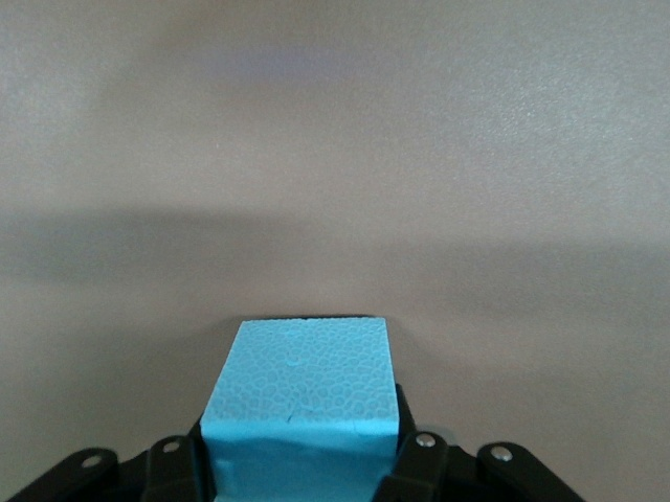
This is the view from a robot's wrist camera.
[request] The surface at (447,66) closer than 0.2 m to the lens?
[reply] yes
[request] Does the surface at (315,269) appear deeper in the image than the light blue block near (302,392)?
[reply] yes
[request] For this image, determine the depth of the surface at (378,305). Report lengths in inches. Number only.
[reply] 7
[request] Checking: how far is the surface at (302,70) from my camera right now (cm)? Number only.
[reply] 16
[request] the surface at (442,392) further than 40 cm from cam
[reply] no
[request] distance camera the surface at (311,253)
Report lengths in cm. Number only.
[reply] 17
